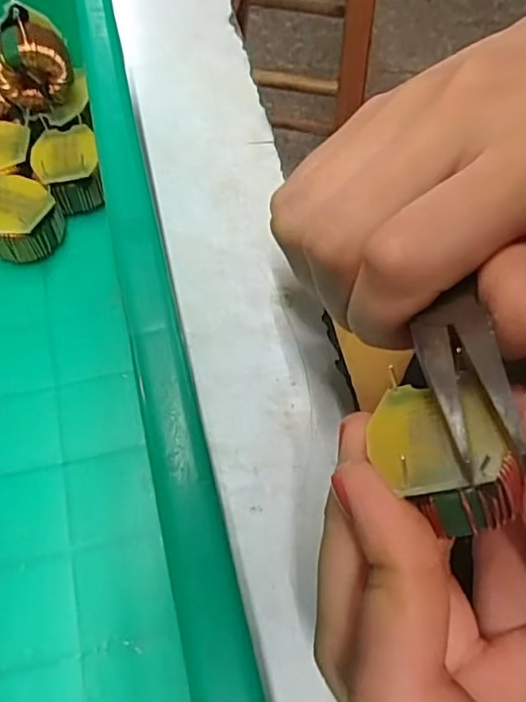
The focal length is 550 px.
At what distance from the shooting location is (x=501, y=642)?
11.5 cm

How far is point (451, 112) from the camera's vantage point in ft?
0.423

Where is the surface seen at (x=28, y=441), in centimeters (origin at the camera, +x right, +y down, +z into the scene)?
(-7.5, 2.9, 16.8)

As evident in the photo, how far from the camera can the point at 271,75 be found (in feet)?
2.684

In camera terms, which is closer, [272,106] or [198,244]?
[198,244]

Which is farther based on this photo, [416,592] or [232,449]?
[232,449]

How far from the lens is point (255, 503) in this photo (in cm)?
16.3

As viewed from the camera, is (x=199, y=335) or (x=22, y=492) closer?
(x=22, y=492)

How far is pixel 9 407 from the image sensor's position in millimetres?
174

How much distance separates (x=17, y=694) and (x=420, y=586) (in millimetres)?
112

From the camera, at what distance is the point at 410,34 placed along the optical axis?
1589 millimetres

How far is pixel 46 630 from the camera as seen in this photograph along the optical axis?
14.0cm

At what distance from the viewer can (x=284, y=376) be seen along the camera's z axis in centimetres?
18.7

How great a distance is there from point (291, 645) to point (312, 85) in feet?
2.691

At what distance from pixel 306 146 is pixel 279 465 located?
1317 mm

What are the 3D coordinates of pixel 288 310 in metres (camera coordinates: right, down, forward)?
(0.009, -0.014, 0.201)

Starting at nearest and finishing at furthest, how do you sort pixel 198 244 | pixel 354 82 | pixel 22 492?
pixel 22 492 < pixel 198 244 < pixel 354 82

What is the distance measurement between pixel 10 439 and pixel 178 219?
0.350ft

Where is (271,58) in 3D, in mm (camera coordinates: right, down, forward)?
(17, -760, 1525)

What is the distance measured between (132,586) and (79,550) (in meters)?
0.019

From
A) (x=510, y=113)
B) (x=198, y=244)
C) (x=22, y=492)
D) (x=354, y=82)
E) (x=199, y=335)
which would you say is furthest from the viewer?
(x=354, y=82)

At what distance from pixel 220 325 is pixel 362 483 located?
0.106 meters

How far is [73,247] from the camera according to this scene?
0.210 m
